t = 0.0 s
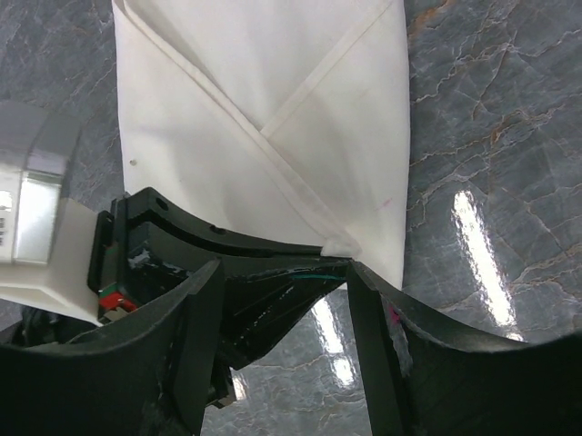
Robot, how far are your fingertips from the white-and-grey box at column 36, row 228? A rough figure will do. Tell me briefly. Distance is 3 inches.
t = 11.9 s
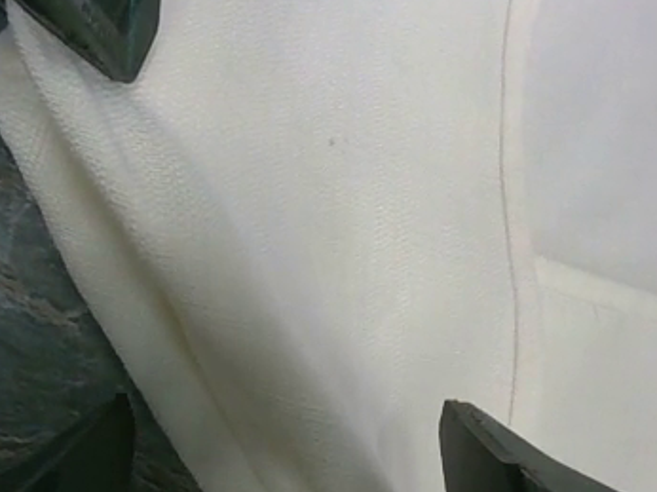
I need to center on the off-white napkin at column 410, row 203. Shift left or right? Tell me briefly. Right!
